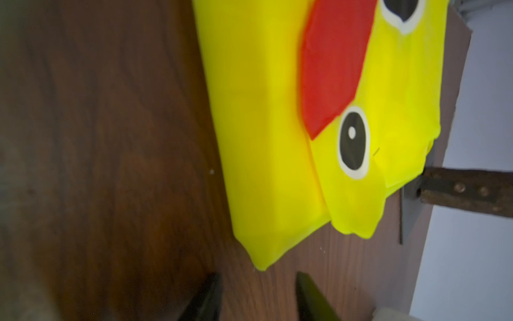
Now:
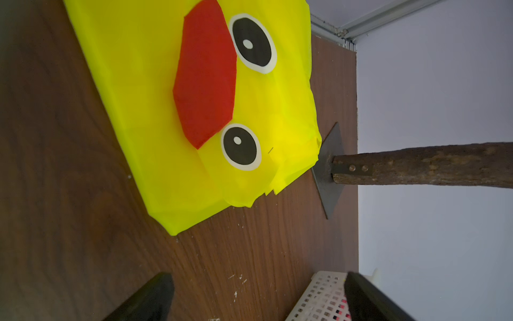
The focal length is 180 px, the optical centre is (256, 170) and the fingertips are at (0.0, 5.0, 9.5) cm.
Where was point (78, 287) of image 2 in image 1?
out of view
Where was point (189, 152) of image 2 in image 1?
[300, 144]
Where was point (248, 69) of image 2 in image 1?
[385, 23]
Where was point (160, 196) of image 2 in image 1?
[254, 210]
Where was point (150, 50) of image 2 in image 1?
out of view
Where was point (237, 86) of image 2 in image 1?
[368, 48]
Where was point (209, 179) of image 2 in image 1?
[317, 187]
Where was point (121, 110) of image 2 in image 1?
[225, 61]
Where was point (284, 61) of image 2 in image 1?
[427, 18]
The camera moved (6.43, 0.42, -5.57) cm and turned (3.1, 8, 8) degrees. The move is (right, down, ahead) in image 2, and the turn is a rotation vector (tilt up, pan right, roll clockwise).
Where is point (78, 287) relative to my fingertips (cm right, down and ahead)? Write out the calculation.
In image 1: out of view, so can't triangulate
Depth by eye ≈ 11.8 cm
Right of the camera ≈ -11.8 cm
Down from the camera ≈ 7.2 cm
Offset = (right, down, depth) - fingertips = (-11.8, 7.2, 11.8) - (0.0, 5.0, 9.5) = (-11.8, 2.2, 2.3) cm
Between the fingers? no
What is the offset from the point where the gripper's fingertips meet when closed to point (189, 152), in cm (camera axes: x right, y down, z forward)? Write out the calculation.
In image 1: (300, 144)
Lens distortion: small
With the camera's turn undone = (300, 144) rotated by (-3.1, -8, -8) degrees = (271, 150)
Disparity in x = 271 - 189 = 82 px
Pixels from centre = 271 - 256 = 15 px
Depth = (focal length × move right - pixels from centre × move ahead) / disparity = (180 × 6.43 - 15 × (-5.57)) / 82 = (1157.4 - (-83.55)) / 82 = 1240.95 / 82 = 15.1 cm
Right of the camera = (x - centre x) × depth / focal length = (189 - 256) × 15.1 / 180 = -5.6 cm
Down from the camera = (y - centre y) × depth / focal length = (152 - 170) × 15.1 / 180 = -1.5 cm
Offset = (right, down, depth) - fingertips = (-5.6, -1.5, 15.1) - (0.0, 5.0, 9.5) = (-5.6, -6.5, 5.6) cm
Between the fingers? no
